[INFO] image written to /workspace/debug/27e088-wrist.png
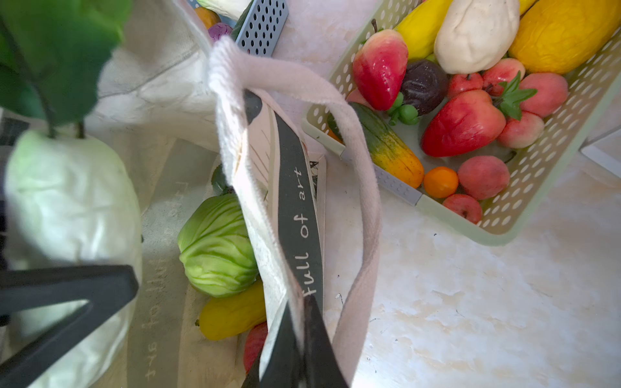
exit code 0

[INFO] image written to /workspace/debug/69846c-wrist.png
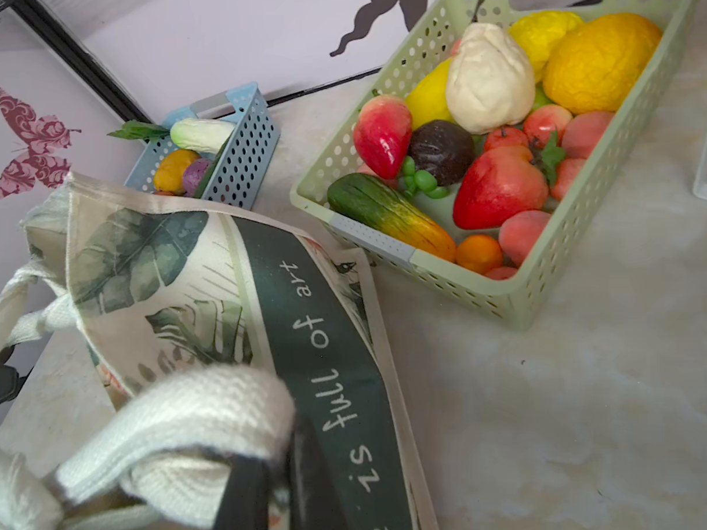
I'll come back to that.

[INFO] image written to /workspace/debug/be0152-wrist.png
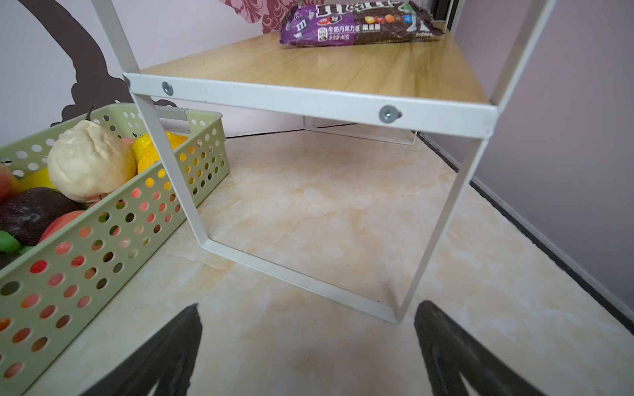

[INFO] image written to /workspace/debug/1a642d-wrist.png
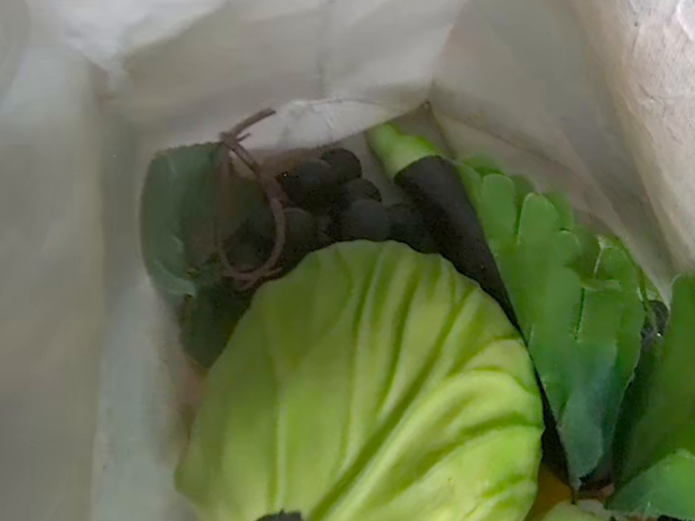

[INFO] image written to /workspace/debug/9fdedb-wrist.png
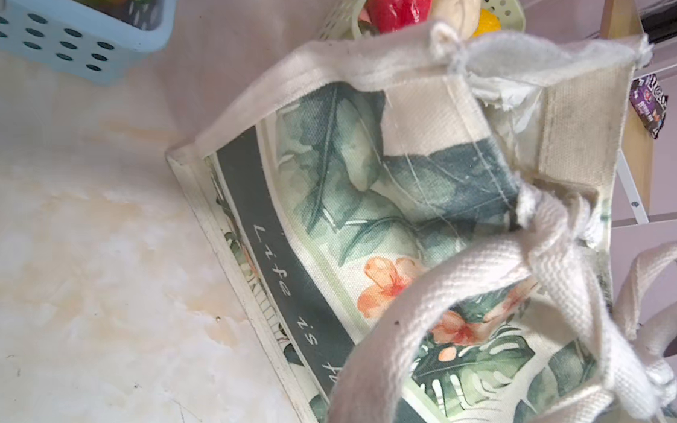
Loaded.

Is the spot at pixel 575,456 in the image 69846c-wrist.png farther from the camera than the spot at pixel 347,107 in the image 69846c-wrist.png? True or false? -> false
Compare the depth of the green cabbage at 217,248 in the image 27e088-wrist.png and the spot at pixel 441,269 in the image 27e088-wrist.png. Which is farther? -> the spot at pixel 441,269 in the image 27e088-wrist.png
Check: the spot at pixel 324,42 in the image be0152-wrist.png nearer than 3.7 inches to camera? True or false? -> false
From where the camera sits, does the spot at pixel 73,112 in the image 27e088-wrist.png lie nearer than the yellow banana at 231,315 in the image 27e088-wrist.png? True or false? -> true
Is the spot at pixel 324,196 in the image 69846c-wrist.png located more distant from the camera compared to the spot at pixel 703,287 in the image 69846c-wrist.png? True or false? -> true
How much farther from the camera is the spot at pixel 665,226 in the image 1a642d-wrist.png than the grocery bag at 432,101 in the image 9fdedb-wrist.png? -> 2.5 inches
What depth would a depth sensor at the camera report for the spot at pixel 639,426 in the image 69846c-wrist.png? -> 10.5 inches
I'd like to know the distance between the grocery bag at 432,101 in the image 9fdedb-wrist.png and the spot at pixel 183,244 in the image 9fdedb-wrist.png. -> 8.8 inches
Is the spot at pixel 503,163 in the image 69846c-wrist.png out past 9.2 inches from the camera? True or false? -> true
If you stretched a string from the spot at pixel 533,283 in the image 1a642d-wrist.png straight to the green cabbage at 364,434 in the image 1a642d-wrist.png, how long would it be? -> 2.4 inches
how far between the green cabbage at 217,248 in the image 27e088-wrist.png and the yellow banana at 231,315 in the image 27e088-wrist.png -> 3.3 inches
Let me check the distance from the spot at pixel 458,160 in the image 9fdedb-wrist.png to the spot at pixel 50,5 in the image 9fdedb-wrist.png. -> 7.1 inches
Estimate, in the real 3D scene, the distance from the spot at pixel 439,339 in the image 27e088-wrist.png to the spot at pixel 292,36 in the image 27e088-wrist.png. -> 18.0 inches
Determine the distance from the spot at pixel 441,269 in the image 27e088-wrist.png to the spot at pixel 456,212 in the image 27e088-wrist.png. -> 2.5 inches
